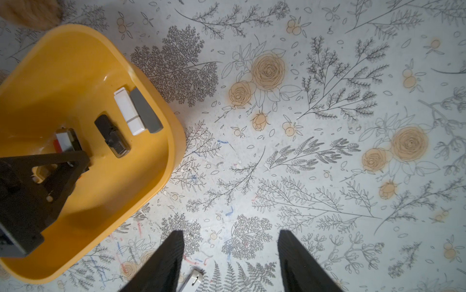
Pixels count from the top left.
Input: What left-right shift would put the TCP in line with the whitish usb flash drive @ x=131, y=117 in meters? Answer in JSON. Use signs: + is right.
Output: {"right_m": -0.124}
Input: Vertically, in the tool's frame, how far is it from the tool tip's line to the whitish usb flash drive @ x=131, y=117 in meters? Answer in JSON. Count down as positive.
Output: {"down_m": -0.027}
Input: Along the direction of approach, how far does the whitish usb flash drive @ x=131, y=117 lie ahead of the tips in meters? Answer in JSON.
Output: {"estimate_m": 0.132}
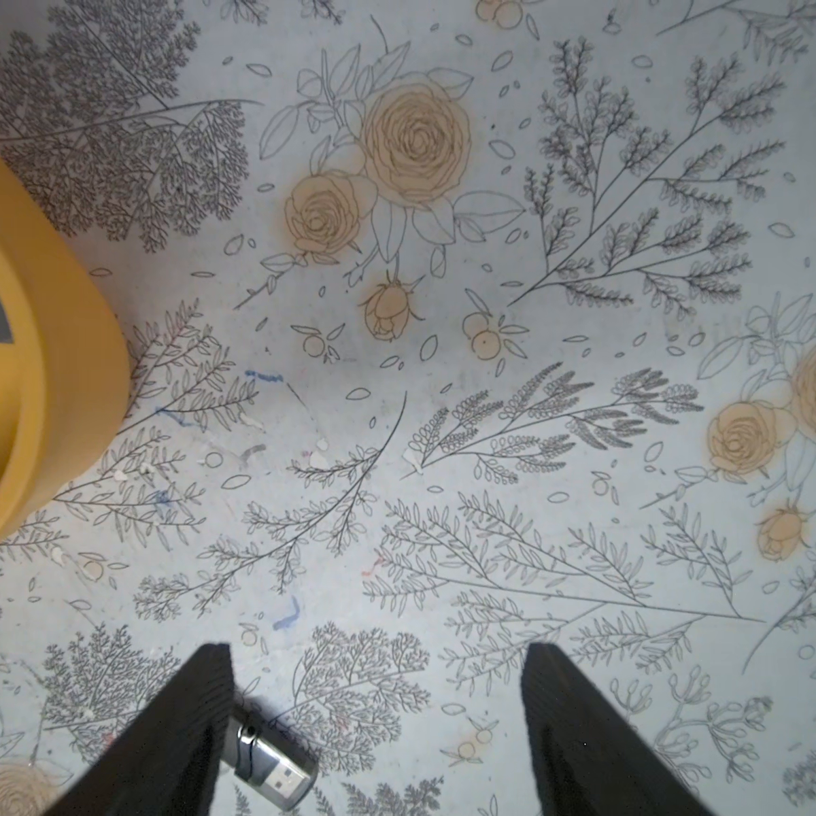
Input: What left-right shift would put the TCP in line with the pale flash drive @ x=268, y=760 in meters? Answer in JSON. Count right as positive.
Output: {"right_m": -0.043}
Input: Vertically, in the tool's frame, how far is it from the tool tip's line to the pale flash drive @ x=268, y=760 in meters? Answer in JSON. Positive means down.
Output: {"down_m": 0.104}
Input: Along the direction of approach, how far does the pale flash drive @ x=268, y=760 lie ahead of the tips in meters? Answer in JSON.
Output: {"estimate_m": 0.038}
